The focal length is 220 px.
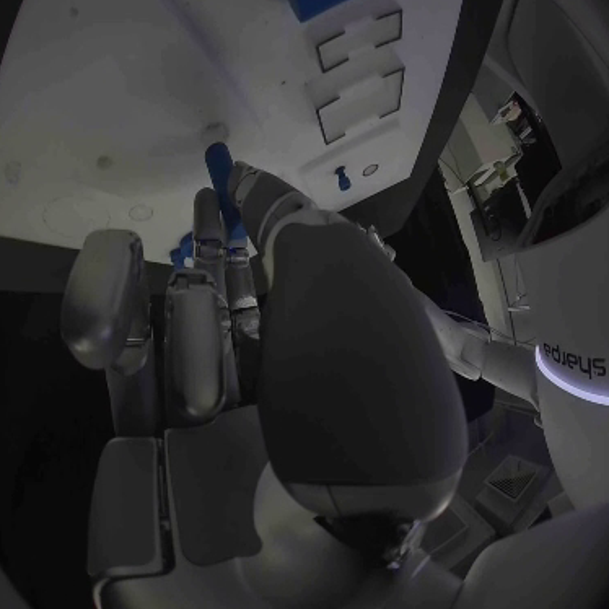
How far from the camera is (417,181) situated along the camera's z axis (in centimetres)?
36.1

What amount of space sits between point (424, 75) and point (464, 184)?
1.640m

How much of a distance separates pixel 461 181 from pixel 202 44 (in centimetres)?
182.1

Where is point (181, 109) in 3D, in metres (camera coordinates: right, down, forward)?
(-0.066, -0.086, 0.087)

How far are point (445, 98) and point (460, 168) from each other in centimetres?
156.7

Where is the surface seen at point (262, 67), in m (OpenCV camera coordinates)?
(-0.021, -0.111, 0.096)

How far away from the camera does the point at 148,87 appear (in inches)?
2.58

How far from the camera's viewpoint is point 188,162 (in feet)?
0.416

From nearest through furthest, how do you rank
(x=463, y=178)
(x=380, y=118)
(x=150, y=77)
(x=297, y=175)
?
(x=150, y=77) → (x=380, y=118) → (x=297, y=175) → (x=463, y=178)

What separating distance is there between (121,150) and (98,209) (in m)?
0.076

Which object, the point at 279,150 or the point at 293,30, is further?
the point at 279,150

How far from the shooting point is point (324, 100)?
117mm

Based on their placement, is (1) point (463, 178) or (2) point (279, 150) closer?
(2) point (279, 150)

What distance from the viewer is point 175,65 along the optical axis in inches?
2.54

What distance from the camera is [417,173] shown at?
1.071 ft

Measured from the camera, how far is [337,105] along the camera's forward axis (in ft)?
0.398

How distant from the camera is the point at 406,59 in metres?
0.115

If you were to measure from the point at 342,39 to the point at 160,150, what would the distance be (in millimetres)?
124

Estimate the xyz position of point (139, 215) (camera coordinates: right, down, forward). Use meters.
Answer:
(-0.156, -0.065, 0.160)

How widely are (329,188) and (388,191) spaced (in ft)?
0.526

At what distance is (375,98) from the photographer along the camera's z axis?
0.413 ft

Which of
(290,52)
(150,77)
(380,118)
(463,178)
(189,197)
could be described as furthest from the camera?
(463,178)

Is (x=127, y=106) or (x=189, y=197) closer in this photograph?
(x=127, y=106)
